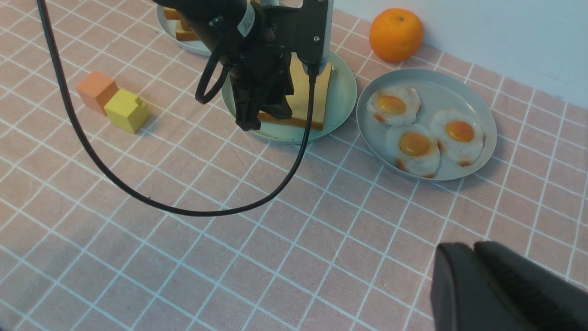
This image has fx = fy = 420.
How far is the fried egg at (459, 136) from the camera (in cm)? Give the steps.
Actual size ≈ 8.3 cm
Edge pixels: (437, 112), (478, 157)
Apparent size = √((478 − 437)² + (157 − 112)²) = 61 px
Depth = focal length × actual size ÷ apparent size = 420 × 8.3 ÷ 61 = 57.1 cm
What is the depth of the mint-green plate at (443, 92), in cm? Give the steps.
Actual size ≈ 18.8 cm
Edge pixels: (358, 125), (495, 125)
Apparent size = 495 − 358 = 137 px
Depth = focal length × actual size ÷ apparent size = 420 × 18.8 ÷ 137 = 57.6 cm
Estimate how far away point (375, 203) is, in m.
0.510
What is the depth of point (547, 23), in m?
0.562
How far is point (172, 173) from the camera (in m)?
0.512
